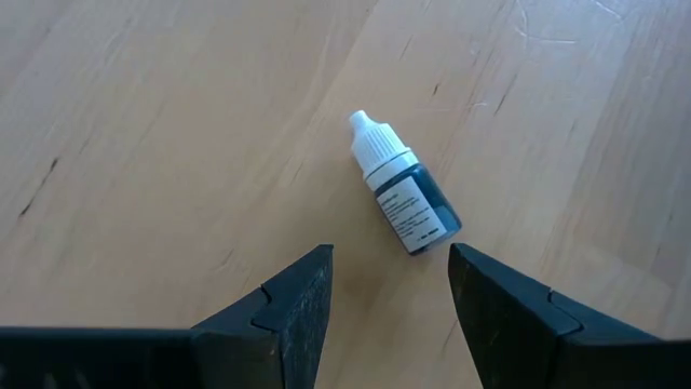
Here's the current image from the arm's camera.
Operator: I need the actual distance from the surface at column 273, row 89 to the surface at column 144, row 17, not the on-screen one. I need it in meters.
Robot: My estimate is 0.056 meters.
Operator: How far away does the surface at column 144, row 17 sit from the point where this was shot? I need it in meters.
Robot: Around 0.130 meters.
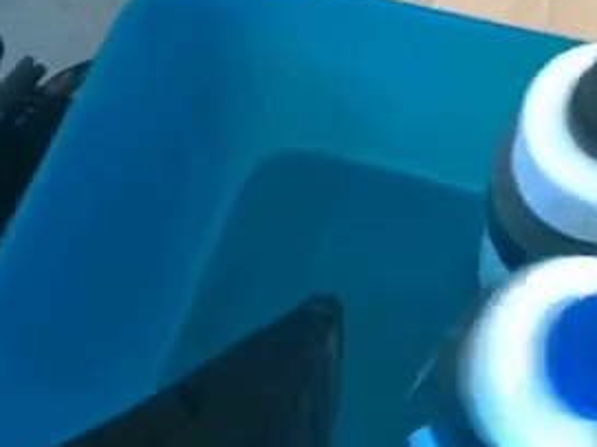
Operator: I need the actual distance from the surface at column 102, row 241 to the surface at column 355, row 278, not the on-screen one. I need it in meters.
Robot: My estimate is 0.067 meters.
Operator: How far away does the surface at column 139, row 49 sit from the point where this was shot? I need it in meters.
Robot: Around 0.155 meters.
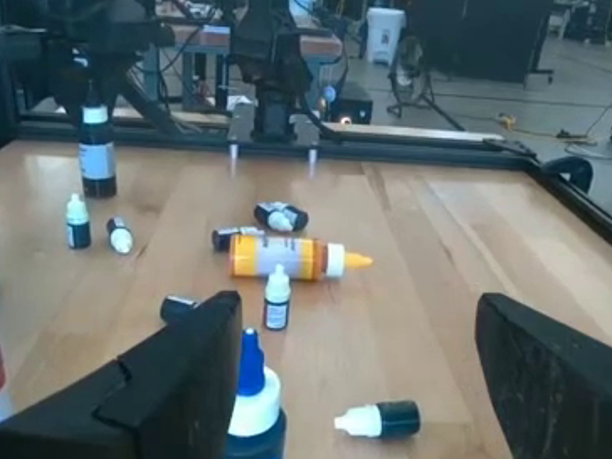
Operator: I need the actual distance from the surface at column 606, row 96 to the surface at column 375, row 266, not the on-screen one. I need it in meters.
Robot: My estimate is 5.201 meters.
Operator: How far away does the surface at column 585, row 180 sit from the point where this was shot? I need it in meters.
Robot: Around 0.751 meters.
